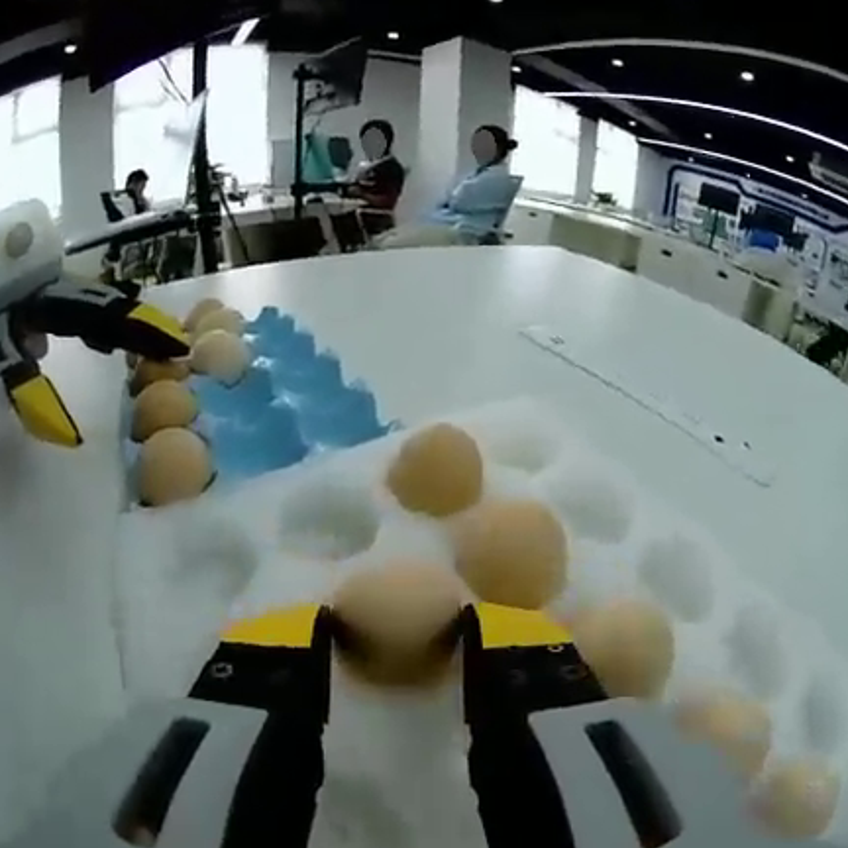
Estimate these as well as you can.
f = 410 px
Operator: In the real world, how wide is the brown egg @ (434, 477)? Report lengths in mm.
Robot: Close to 40 mm.
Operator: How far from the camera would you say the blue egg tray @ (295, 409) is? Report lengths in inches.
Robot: 8.7 in or so.
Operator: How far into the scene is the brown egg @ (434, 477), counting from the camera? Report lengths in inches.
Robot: I'd estimate 6.6 in.
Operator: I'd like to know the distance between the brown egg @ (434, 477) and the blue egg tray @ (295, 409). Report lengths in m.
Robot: 0.094 m or so.
